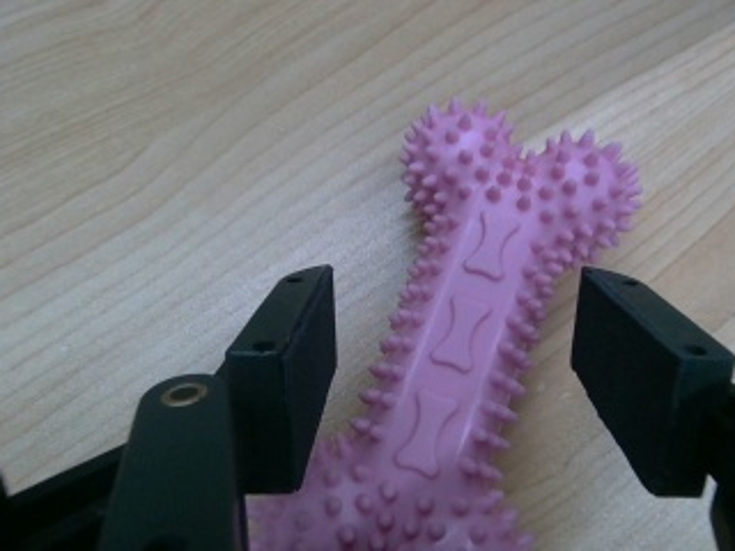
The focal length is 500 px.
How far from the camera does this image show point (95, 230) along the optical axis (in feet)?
0.50

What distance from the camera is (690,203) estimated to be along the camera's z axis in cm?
13.5

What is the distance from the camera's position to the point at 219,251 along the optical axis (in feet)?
0.48

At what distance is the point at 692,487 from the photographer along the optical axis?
68 mm

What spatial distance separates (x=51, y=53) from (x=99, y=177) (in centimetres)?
5.3

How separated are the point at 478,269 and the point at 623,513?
74mm

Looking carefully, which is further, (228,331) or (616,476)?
(228,331)

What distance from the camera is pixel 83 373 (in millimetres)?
139

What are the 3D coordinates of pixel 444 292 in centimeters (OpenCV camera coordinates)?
(1.4, 0.3, 8.8)

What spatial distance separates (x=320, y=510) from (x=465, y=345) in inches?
1.38

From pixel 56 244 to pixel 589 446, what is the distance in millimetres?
157

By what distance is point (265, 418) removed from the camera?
7.2cm

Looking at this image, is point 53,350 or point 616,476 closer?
point 616,476

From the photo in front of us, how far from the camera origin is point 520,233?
105 millimetres

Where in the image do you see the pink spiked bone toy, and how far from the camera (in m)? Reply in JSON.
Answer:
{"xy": [474, 345], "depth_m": 0.084}

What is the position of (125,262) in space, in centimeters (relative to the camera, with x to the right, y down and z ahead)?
(-6.9, -0.4, 14.8)

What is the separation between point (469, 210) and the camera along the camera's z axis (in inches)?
3.91

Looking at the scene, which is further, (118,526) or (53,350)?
(53,350)
